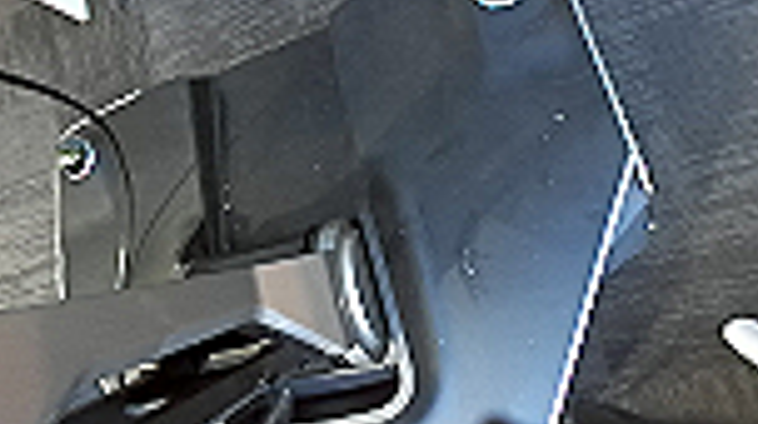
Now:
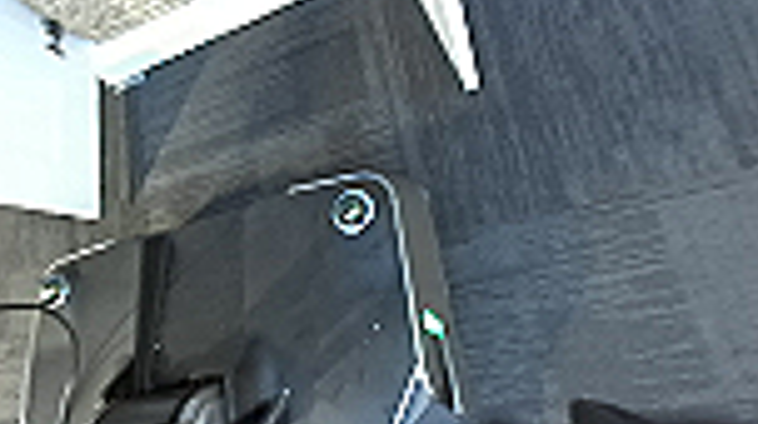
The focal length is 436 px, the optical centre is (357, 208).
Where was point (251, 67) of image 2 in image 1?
out of view
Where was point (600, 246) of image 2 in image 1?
[754, 50]
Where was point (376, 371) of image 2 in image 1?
[567, 173]
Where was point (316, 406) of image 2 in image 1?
[482, 231]
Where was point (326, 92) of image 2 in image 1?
out of view
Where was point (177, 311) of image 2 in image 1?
[248, 162]
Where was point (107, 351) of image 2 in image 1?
[166, 217]
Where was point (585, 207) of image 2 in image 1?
[733, 4]
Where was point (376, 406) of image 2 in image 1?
[575, 214]
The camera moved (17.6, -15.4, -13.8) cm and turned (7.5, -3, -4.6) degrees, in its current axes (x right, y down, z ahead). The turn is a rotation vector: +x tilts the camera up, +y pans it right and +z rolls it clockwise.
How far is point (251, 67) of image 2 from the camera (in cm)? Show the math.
Match in image 1: out of view, so can't triangulate
Estimated depth ≈ 100.2 cm
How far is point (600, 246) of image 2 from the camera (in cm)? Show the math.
Match in image 1: (754, 50)
Lens distortion: small
Without the rotation = (754, 50) rotated by (-7.5, 3, 4.6) degrees = (793, 139)
Shift in x = 793 - 600 = 193 px
Pixels from centre = 793 - 357 = 436 px
Depth = (focal length × move right - pixels from centre × move ahead) / shift = (436 × 17.6 - 436 × (-13.8)) / 193 = (7673.6 - (-6016.8)) / 193 = 13690.4 / 193 = 70.9 cm
